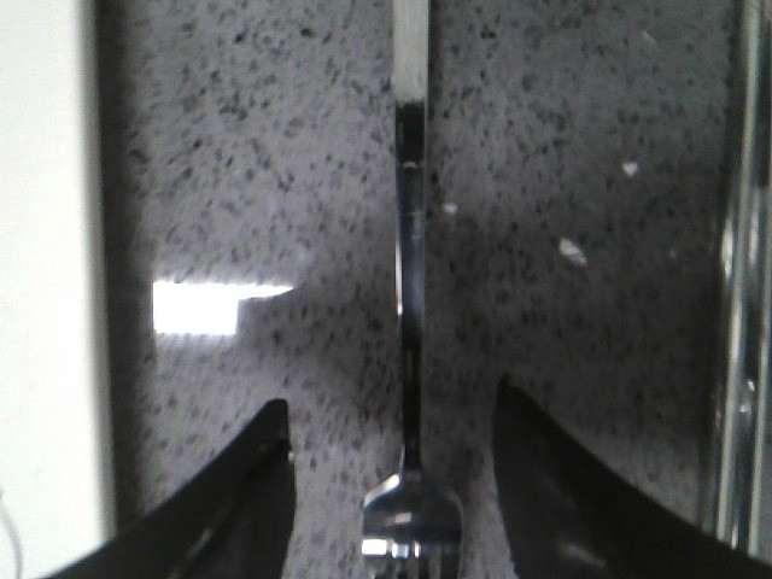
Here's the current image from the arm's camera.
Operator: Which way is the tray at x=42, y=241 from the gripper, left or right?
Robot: Left, I think.
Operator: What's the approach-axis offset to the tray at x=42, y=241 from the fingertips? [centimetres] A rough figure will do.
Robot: About 4 centimetres, forward only.
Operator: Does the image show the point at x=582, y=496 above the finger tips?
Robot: No.
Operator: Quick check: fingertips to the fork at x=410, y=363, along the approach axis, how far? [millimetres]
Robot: 30 millimetres from the fingertips.
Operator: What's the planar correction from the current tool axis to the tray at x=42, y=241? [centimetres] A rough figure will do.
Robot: Shift 9 centimetres to the left and 3 centimetres up.
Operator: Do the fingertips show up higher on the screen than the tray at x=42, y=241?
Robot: No.
